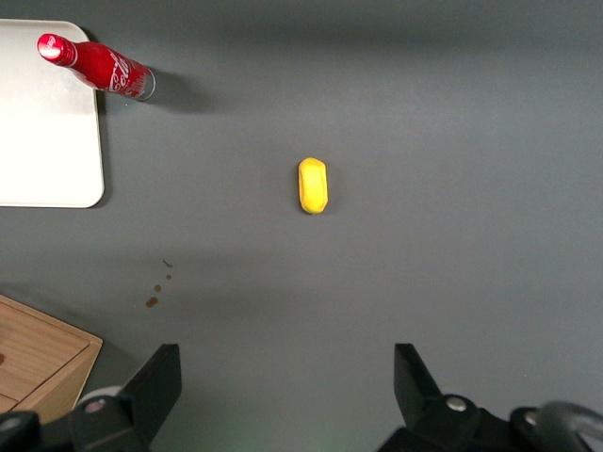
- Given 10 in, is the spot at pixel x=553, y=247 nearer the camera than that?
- no
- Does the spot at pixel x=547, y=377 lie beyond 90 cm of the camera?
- no
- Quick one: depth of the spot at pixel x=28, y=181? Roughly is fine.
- Depth: 56 cm.
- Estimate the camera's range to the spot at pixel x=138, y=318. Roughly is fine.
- Somewhere near 61 cm.
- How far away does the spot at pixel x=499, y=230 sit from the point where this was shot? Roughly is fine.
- It's roughly 59 cm from the lens.
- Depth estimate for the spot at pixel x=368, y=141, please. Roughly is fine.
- Roughly 56 cm.
